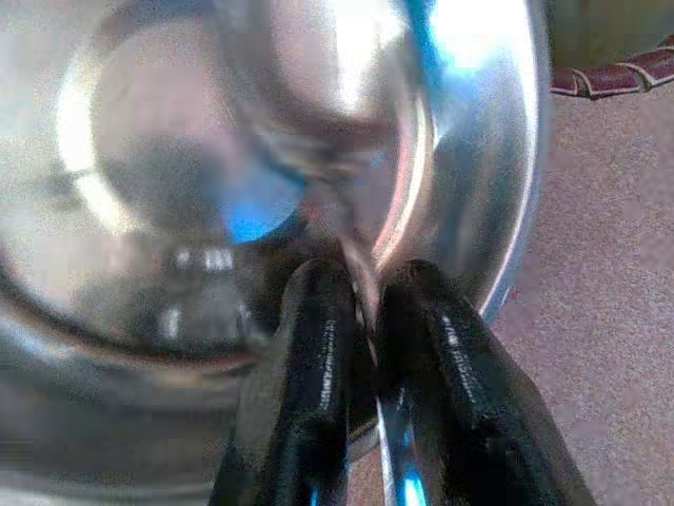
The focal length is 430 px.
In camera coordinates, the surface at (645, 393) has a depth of 4.8 inches.
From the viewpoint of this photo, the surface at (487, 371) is 2.4 inches away.
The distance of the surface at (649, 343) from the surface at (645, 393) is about 0.6 inches.
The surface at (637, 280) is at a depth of 5.0 inches.
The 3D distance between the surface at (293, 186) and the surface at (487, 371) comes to 2.8 inches.
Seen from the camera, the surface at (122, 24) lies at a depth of 4.4 inches.
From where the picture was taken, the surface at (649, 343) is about 4.9 inches away.
